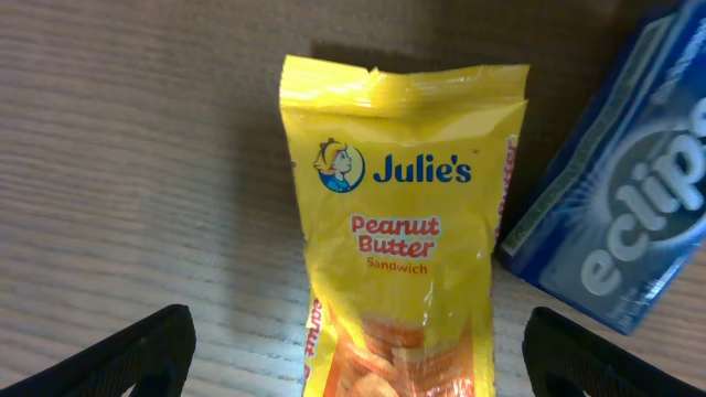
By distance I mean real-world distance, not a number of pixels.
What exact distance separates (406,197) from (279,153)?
1.83 inches

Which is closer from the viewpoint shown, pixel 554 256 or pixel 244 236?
pixel 554 256

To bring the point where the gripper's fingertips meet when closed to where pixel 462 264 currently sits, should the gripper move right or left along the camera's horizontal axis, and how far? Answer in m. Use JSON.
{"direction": "right", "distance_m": 0.028}

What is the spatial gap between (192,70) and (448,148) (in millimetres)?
83

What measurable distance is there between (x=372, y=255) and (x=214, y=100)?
70 millimetres

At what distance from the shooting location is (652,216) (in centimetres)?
8.5

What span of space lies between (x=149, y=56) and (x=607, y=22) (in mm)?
138

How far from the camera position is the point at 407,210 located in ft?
0.29

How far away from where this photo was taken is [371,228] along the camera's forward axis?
3.56 inches

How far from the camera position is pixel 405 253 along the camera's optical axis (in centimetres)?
9.0

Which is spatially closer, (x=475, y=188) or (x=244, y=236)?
(x=475, y=188)

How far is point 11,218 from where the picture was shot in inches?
4.87

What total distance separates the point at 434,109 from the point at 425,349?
0.06 metres

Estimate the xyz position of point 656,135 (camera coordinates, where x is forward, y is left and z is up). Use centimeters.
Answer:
(8.3, -7.0, 1.5)

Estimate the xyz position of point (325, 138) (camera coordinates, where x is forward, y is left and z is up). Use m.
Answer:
(0.091, 0.008, 0.015)

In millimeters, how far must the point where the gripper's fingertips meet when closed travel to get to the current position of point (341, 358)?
11

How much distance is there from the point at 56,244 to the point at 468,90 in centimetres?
14.4

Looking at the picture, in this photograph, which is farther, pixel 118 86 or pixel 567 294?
pixel 118 86

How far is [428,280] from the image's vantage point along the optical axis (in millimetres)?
90

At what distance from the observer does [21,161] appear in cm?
12.0

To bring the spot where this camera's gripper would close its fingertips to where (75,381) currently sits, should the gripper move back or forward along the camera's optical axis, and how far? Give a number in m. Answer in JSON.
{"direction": "back", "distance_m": 0.037}

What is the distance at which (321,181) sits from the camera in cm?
9.2

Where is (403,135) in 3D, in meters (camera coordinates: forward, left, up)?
(0.090, -0.012, 0.016)

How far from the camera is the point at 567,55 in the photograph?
0.342 feet

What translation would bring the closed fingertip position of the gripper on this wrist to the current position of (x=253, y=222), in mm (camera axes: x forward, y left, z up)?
(22, 33, 26)
